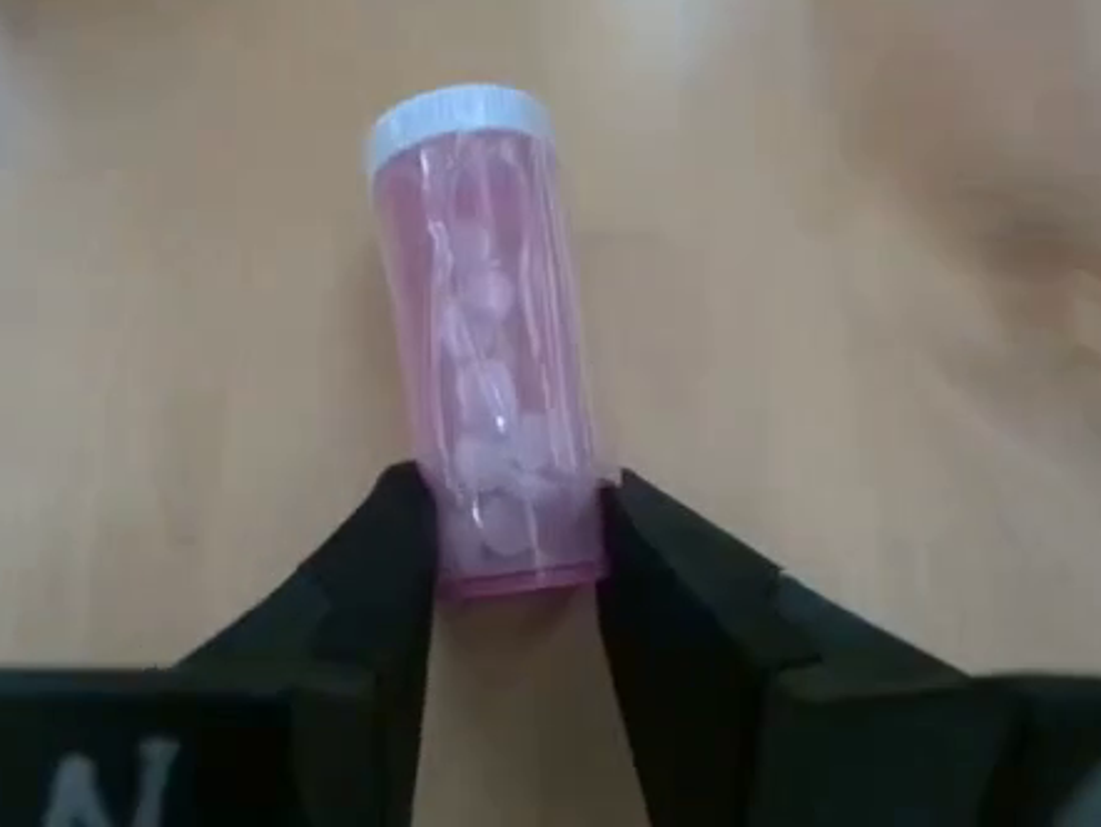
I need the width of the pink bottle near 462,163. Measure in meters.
0.02
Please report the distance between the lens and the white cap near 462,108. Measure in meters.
0.11
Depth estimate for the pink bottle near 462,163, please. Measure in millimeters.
105
